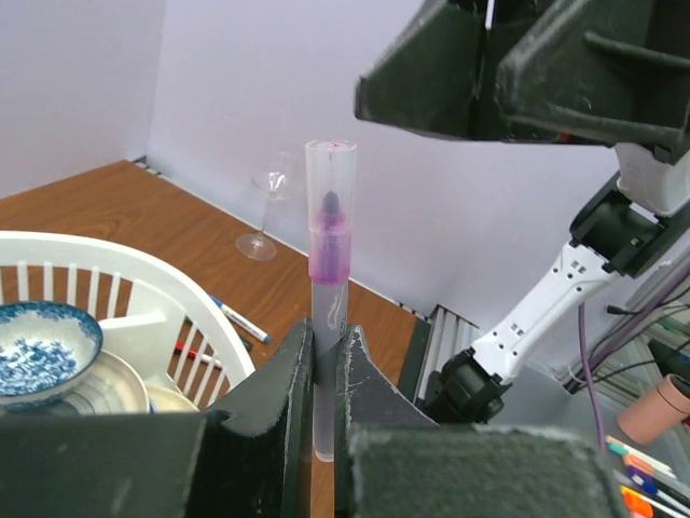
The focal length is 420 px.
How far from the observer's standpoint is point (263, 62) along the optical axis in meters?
0.784

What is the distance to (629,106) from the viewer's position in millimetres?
139

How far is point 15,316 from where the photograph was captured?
40.9cm

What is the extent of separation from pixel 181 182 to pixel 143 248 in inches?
12.38

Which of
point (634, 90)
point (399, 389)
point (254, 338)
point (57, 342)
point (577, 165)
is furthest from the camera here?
point (577, 165)

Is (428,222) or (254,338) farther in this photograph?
(428,222)

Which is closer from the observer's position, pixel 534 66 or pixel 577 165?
pixel 534 66

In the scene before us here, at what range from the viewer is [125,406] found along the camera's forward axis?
419 millimetres

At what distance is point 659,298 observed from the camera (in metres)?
0.710

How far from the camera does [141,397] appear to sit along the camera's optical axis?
421mm

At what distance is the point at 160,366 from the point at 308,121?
0.522m

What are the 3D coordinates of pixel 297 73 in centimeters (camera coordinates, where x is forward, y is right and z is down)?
(77.5, -10.2, -34.9)

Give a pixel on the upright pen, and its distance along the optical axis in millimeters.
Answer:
(329, 254), 115 millimeters

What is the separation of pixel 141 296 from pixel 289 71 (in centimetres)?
51.1

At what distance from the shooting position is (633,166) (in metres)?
0.373

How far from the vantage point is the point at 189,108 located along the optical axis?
34.55 inches

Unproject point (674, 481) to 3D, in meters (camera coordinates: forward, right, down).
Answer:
(0.715, 0.554, 0.376)

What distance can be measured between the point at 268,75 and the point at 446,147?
36.2 centimetres
